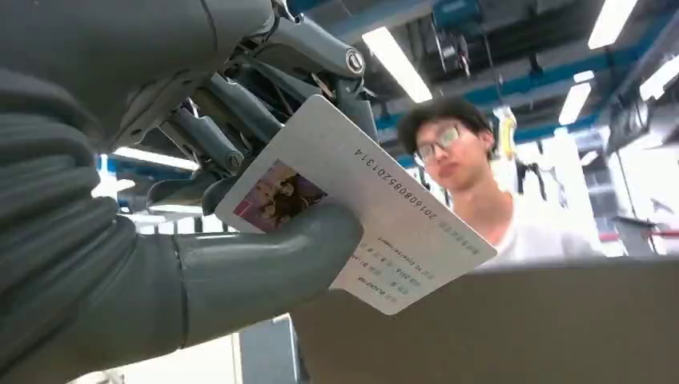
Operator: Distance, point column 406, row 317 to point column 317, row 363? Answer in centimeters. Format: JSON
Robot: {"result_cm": 8.3}
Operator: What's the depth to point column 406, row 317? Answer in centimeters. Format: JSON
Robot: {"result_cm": 23.3}
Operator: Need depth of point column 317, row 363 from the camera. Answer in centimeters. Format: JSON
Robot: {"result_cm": 26.3}
